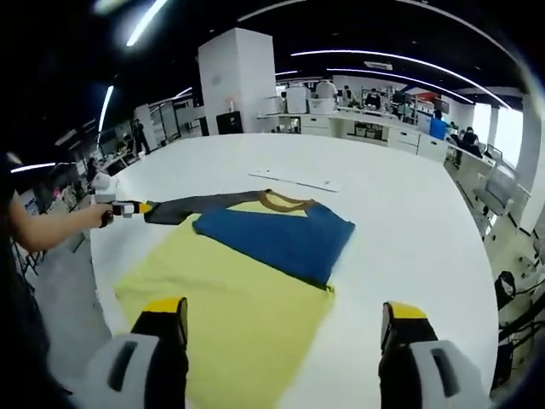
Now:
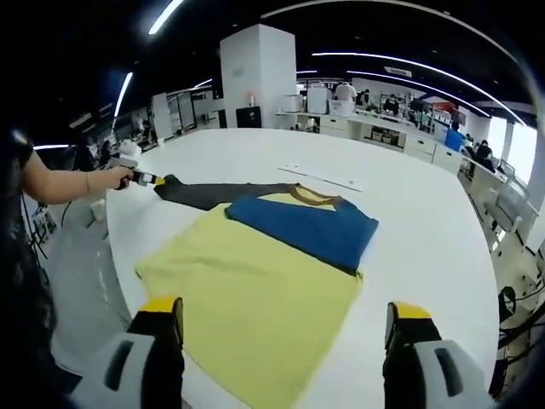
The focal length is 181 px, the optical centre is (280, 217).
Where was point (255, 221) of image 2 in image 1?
[221, 235]
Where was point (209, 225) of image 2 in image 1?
[177, 241]
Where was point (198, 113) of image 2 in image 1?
[181, 122]
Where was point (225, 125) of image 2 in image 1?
[207, 132]
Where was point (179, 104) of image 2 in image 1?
[161, 114]
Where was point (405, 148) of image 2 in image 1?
[389, 141]
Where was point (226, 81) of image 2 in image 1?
[206, 88]
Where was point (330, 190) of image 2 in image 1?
[303, 193]
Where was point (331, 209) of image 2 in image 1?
[302, 214]
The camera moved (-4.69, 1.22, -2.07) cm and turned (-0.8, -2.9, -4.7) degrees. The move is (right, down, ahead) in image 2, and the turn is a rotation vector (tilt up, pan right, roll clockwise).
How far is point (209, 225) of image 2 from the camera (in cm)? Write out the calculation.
In image 1: (177, 241)
Lens distortion: too large to triangulate
Estimated depth ≈ 35.8 cm
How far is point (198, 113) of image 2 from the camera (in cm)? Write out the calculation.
In image 1: (181, 122)
Lens distortion: too large to triangulate
Estimated depth ≈ 483.8 cm
